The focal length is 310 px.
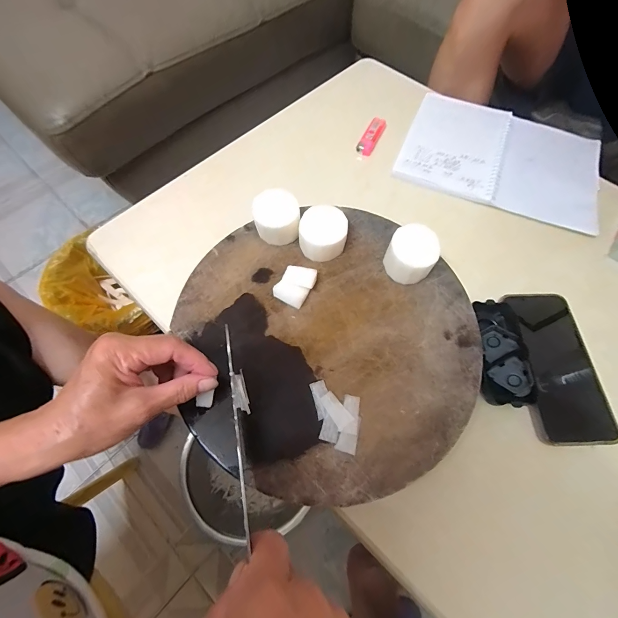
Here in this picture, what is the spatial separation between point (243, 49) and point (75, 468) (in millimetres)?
1070

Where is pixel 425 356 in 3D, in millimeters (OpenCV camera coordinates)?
(114, 47, 305)

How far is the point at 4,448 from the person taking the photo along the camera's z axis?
0.206 metres

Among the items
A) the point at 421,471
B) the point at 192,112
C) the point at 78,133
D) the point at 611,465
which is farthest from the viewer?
the point at 192,112

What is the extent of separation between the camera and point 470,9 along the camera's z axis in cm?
49.8

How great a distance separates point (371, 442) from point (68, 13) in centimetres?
117.3

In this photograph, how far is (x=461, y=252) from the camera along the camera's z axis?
0.404 meters

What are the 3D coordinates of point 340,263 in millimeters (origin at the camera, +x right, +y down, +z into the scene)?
(36, -51, 350)

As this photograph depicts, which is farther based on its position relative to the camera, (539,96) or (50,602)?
(539,96)

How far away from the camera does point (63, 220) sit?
0.974 m

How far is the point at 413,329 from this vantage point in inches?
12.48

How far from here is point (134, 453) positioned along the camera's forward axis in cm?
72.7

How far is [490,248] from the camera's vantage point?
40.5cm

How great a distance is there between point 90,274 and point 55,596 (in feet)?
2.009

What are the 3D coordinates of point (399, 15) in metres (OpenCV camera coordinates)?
(0.248, -0.801, 0.857)

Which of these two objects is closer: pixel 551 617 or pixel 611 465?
pixel 551 617

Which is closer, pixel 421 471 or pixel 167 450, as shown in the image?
pixel 421 471

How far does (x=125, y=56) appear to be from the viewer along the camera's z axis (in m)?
0.891

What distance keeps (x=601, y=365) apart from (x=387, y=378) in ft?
0.867

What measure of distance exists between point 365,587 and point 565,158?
2.372 ft

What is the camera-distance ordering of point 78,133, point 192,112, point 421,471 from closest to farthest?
point 421,471 → point 78,133 → point 192,112

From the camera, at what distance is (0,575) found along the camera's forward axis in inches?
10.56

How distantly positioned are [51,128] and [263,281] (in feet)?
2.064
